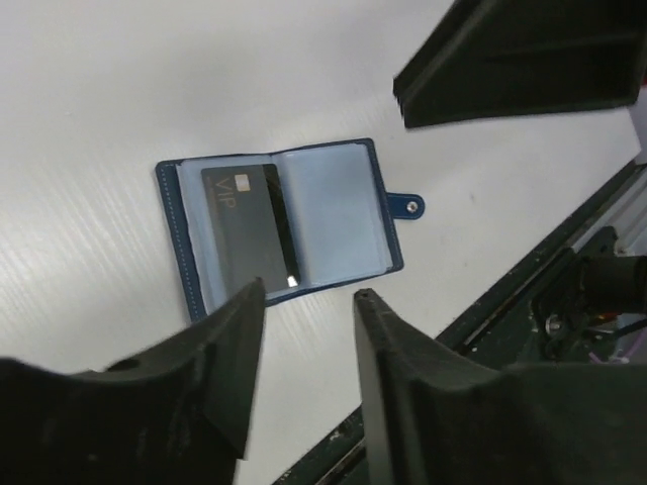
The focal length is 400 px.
What is the position of the black VIP credit card in mm, measured from the camera along the axes x right, y down, z forward? (-50, -22, 256)
